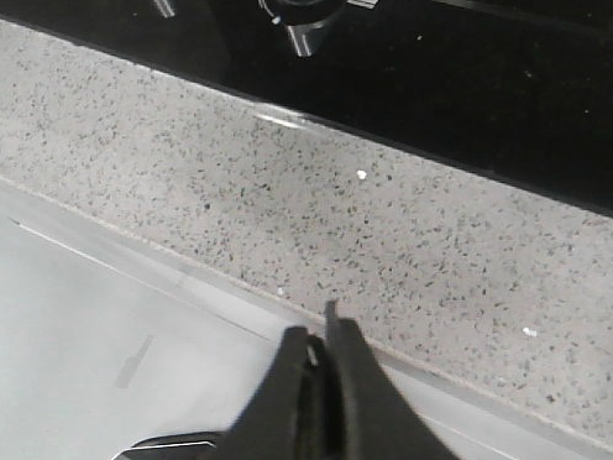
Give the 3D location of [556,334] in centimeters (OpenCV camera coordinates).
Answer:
(9.5, 3.9, 23.3)

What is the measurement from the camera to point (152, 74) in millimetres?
320

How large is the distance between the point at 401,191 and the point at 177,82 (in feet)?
0.437

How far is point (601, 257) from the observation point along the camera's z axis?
240 millimetres

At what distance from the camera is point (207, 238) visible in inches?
10.96

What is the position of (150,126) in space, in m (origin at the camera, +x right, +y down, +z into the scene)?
(-0.079, -0.052, 0.308)

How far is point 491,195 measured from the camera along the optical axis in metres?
0.258

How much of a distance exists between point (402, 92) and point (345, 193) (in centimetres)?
5.6

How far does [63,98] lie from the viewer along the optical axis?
32.6 cm

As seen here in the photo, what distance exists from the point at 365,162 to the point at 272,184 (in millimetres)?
44

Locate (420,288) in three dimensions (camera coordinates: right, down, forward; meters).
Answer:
(0.047, 0.024, 0.250)

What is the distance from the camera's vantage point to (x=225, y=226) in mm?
279

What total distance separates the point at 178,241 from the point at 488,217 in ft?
0.453

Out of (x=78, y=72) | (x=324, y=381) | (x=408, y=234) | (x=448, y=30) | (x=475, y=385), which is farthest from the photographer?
(x=78, y=72)

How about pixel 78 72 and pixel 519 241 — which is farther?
pixel 78 72

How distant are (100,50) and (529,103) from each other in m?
0.225

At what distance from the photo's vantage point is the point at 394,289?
25.2 centimetres

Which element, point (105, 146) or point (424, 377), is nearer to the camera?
point (424, 377)

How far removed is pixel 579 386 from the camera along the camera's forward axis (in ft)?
0.739

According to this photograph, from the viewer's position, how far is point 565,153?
0.832ft

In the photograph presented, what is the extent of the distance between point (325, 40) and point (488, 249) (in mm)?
132

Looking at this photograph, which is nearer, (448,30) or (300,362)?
(300,362)

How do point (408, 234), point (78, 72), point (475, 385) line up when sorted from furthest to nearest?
point (78, 72), point (408, 234), point (475, 385)
